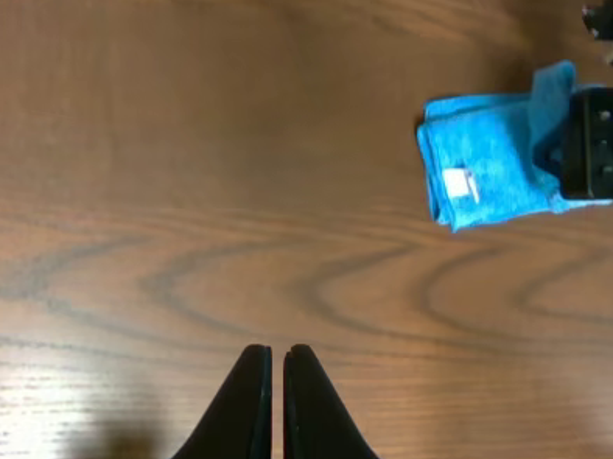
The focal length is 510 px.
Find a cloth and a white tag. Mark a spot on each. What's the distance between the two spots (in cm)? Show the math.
Cloth: at (479, 133), depth ~ 41.5 cm
White tag: at (459, 181), depth ~ 40.7 cm
Gap in the image plane ~ 4.5 cm
Depth gap = 41.5 - 40.7 = 0.8 cm
Distance = sqrt(gap in the image plane**2 + depth gap**2) = sqrt(4.5**2 + 0.8**2) = 4.6 cm
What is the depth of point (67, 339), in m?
0.347
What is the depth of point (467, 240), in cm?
42.5
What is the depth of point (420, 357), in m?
0.406
